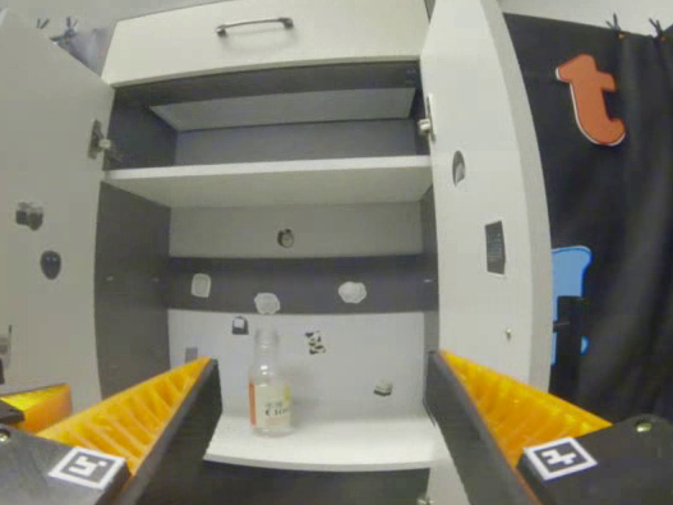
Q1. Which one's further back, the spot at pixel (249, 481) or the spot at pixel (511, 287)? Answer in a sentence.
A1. That's the spot at pixel (249, 481).

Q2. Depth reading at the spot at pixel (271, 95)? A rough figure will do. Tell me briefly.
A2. Approximately 602mm.

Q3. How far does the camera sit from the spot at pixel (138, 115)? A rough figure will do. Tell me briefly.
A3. 596mm.

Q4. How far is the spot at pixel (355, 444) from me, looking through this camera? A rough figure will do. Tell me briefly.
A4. 600mm, roughly.

